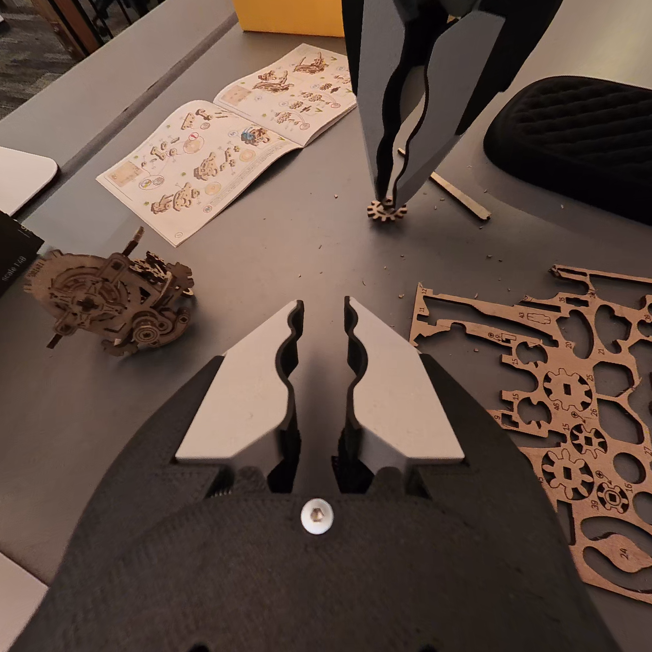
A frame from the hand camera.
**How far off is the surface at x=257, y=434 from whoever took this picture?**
69 mm.

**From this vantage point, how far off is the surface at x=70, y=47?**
1957 mm.

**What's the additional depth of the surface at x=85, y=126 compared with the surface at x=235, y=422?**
241 mm.

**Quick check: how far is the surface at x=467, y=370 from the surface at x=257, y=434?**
136 mm.

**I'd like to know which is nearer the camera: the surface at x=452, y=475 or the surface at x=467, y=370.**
The surface at x=452, y=475.

